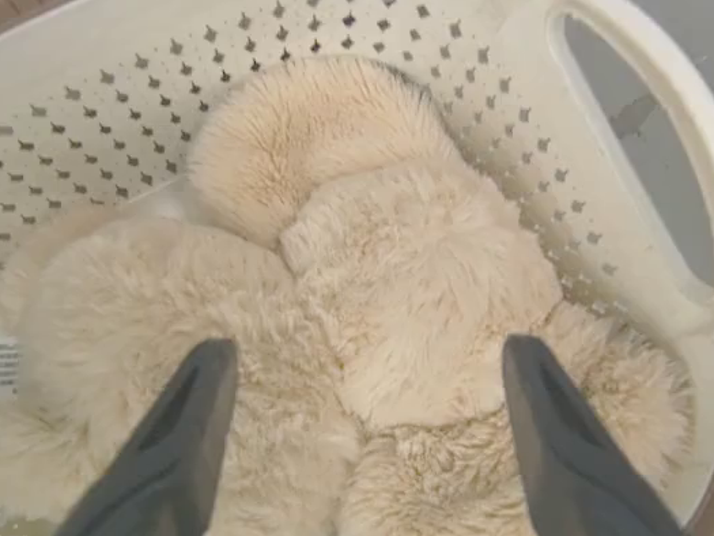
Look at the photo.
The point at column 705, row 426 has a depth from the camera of 187 mm.
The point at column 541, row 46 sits 208 mm from the camera.
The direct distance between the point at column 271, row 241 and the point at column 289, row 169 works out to 30 mm.
